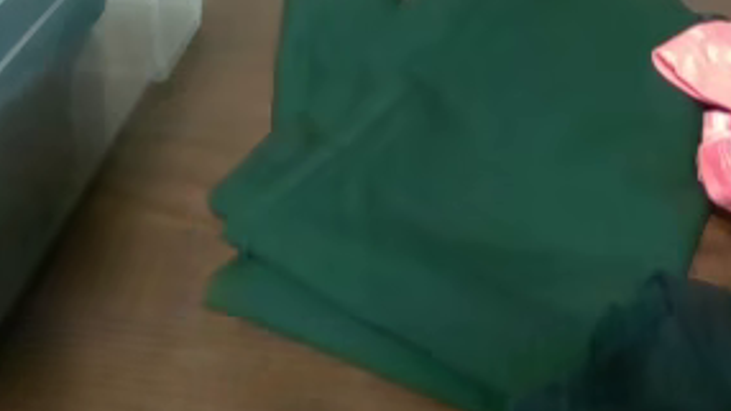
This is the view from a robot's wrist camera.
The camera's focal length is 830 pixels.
Q1. Estimate the distance between the camera and the navy cloth at 683,402. A rough figure will do.
A1. Approximately 23 centimeters.

Q2. Does the spot at 619,366 lie beyond 56 centimeters of the camera? True or false?
A2. False.

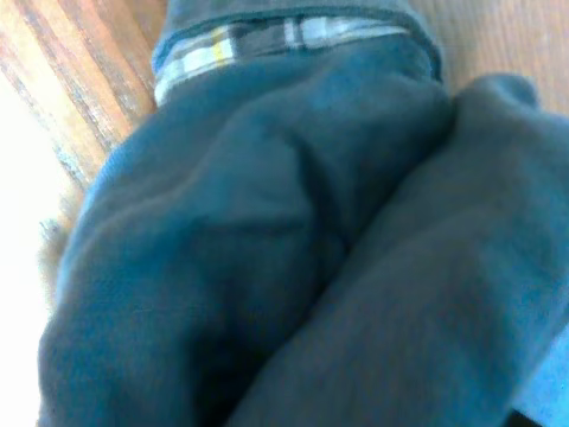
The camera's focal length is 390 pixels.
Q3. Estimate the distance between the camera and the spot at 0,178. A rough figure will do.
A3. Approximately 8 centimeters.

Q4. Does the spot at 24,206 lie beyond 10 centimeters of the camera? True or false?
A4. False.

